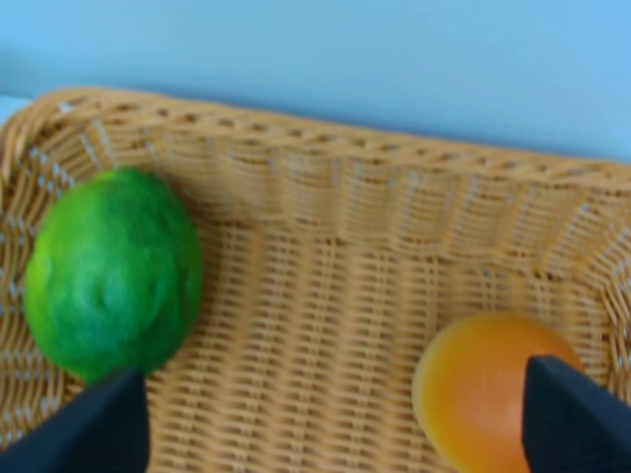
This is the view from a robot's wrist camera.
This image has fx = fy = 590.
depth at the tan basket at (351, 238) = 303 millimetres
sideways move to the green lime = 83 millimetres to the left
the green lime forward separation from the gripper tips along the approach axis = 108 millimetres
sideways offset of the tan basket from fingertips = 14 millimetres to the right
